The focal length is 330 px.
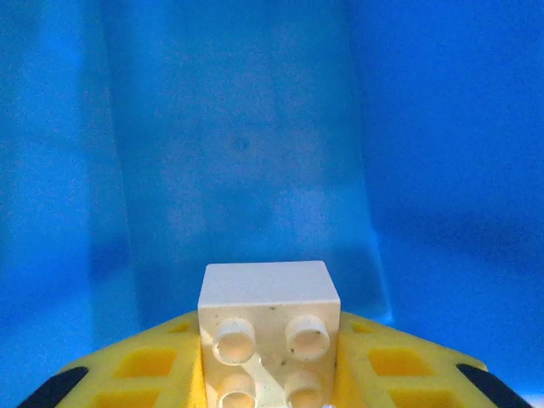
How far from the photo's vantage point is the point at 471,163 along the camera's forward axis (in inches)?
4.06

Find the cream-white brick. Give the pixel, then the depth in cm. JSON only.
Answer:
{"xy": [266, 297], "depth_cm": 7.5}

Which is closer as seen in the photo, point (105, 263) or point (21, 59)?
point (21, 59)

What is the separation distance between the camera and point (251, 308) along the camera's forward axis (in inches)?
2.88

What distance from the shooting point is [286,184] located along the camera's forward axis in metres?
0.173

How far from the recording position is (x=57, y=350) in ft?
0.326

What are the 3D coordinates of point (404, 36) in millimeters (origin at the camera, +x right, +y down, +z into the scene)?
(55, -68, 134)

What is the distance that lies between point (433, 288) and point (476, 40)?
0.294 feet

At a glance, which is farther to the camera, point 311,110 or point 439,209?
point 311,110

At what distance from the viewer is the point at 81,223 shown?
121mm

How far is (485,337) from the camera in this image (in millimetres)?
105

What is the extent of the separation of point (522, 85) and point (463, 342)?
86 millimetres

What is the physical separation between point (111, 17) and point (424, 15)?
0.144 metres

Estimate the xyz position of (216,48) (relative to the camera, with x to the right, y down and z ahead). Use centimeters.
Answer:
(-2.6, -8.1, 17.0)

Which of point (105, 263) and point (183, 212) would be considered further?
point (183, 212)

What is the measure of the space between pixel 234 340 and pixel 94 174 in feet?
0.328

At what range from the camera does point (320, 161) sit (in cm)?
17.4

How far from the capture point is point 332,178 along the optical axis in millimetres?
174
